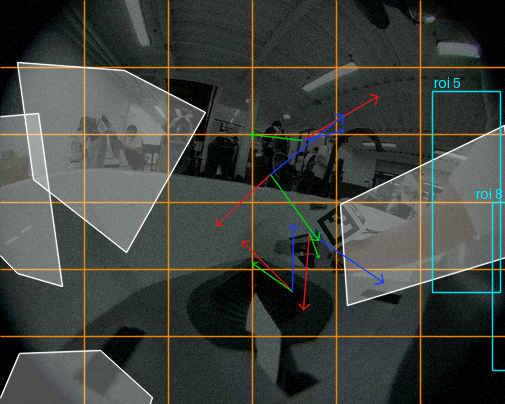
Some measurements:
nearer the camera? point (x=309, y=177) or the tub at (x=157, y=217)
tub at (x=157, y=217)

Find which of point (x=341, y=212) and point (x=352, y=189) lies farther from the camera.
point (x=352, y=189)

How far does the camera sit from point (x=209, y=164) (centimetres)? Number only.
197.4

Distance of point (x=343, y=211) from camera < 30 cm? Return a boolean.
true

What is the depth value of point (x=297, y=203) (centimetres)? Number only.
36.6

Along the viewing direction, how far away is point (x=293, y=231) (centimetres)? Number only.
38.5

